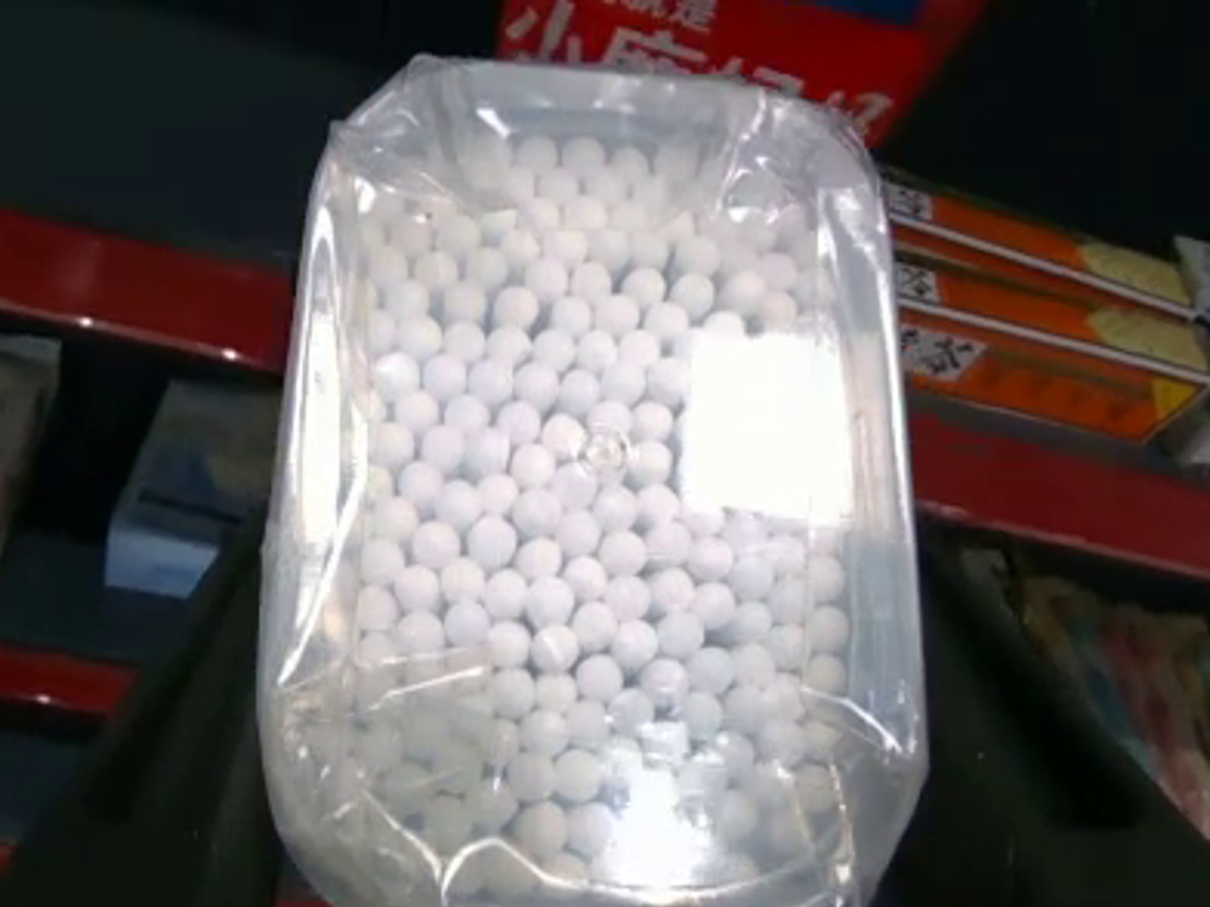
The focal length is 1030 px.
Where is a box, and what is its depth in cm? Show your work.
Pixel: (1088, 365)
Edge pixels: (1032, 413), (1063, 294)
Span in pixels = sqrt((1063 - 1032)^2 + (413 - 294)^2) = 123 px
True span ≈ 5.0 cm
Distance = focal length * true span / span in pixels = 1030 * 5.0 / 123 = 41.9 cm
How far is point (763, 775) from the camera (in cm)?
8.6
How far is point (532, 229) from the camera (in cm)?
9.3
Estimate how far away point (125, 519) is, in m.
0.731
